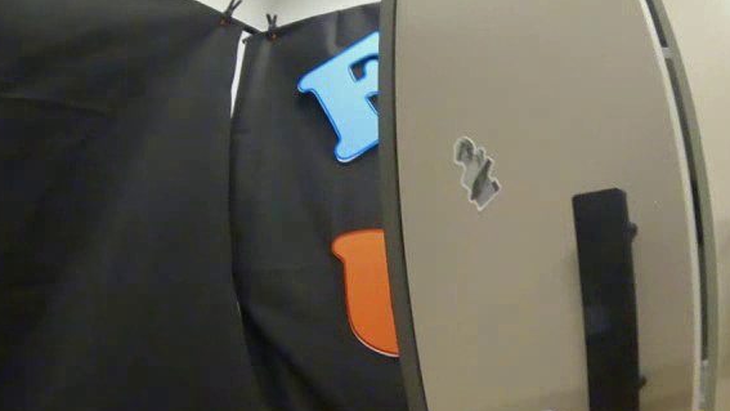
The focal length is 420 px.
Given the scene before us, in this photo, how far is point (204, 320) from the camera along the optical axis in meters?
0.846

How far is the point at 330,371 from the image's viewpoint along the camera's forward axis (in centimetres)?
91.7

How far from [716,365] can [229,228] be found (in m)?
0.977

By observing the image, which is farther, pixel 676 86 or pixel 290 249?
pixel 290 249

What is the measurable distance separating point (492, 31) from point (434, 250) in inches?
8.15

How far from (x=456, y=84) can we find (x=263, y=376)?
0.931 metres

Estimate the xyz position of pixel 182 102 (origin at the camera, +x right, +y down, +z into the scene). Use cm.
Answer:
(-45.5, -27.8, 88.8)

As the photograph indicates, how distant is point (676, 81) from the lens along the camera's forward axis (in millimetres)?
180

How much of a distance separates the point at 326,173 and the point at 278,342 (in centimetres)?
47.1

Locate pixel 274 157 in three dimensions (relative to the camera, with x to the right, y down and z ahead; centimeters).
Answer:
(-23.4, -13.7, 102.8)

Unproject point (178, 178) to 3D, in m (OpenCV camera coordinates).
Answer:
(-0.431, -0.080, 0.866)

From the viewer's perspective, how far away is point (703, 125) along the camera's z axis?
0.172m

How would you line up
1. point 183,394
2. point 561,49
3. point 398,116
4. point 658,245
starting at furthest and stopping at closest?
1. point 183,394
2. point 398,116
3. point 561,49
4. point 658,245

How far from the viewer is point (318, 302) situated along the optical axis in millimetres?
947

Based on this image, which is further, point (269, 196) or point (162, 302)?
point (269, 196)

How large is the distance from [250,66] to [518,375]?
43.69 inches

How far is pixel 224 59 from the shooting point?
1.002 meters

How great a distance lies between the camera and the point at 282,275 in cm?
97.5

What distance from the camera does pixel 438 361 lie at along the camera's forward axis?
1.067 ft

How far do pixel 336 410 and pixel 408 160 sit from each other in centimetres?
81.5

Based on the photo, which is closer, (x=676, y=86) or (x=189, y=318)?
(x=676, y=86)

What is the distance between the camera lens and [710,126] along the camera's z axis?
0.172m

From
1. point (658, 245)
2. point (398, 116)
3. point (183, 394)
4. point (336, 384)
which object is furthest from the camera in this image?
point (336, 384)
